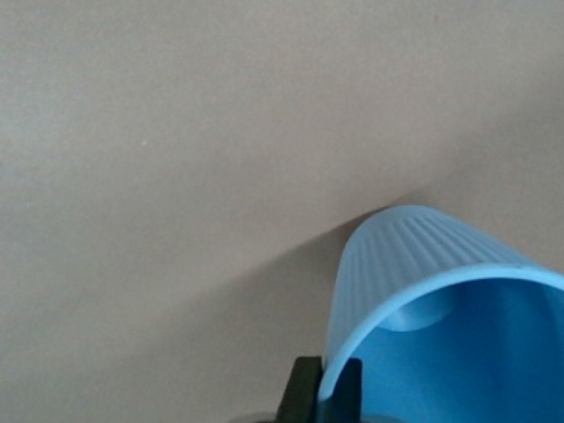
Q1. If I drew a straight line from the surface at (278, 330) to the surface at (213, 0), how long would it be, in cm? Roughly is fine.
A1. Roughly 14 cm.

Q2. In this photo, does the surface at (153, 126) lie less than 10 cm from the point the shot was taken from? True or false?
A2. False.

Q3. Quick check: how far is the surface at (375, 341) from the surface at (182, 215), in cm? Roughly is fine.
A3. I get 9 cm.

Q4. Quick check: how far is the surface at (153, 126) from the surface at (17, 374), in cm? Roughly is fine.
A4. About 12 cm apart.

